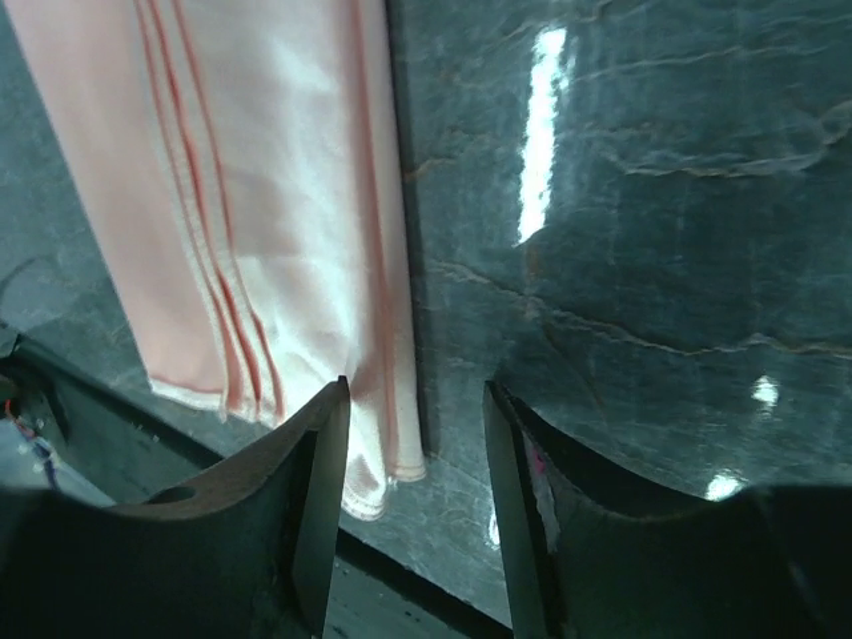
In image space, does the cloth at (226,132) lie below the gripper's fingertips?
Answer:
nope
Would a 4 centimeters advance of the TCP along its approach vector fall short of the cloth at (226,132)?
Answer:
yep
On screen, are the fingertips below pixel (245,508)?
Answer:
nope
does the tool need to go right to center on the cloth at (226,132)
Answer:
nope
